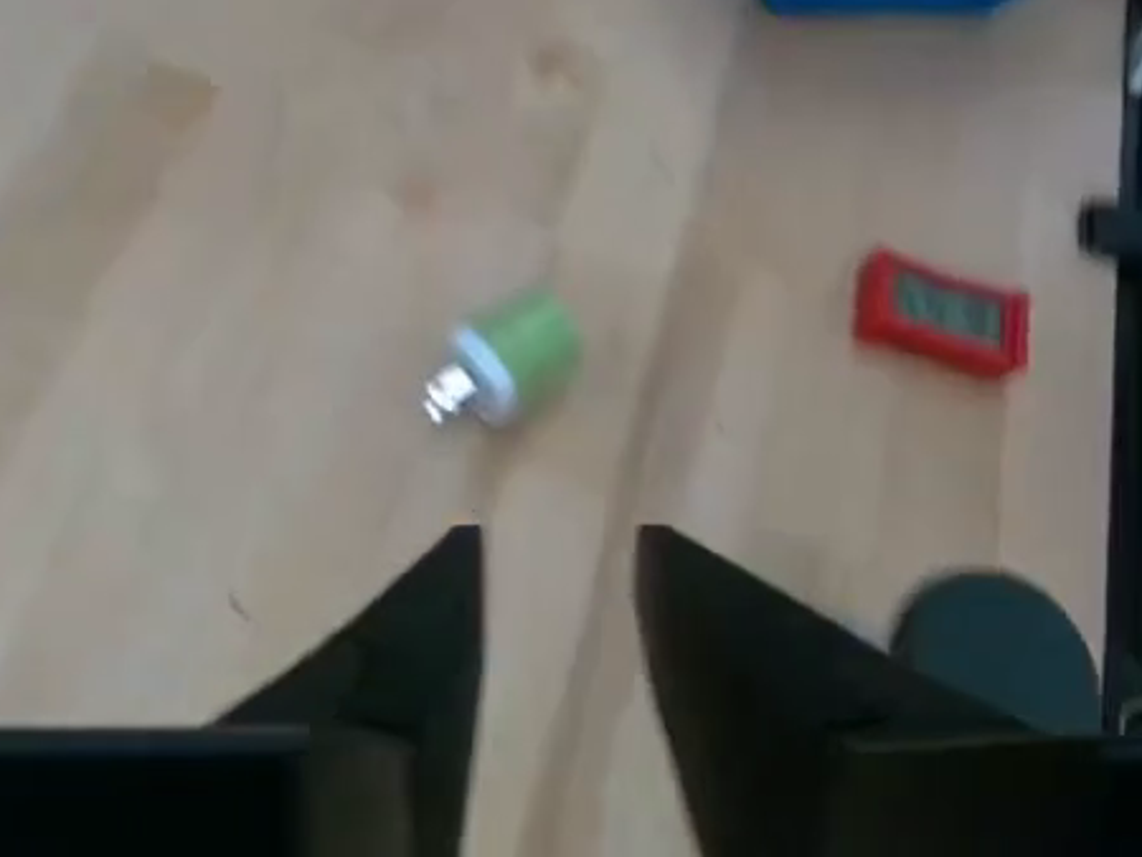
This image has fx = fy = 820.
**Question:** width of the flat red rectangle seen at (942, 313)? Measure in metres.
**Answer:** Probably around 0.033 m.

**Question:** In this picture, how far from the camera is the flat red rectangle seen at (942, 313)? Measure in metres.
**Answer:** The camera is 0.305 m from the flat red rectangle seen at (942, 313).

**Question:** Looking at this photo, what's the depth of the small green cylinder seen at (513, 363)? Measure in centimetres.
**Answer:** The small green cylinder seen at (513, 363) sits about 25.5 cm away.

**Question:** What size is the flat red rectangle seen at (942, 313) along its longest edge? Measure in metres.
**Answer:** Best guess, 0.065 m.

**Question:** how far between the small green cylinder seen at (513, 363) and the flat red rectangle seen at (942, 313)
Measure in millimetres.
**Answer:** I get 172 mm.

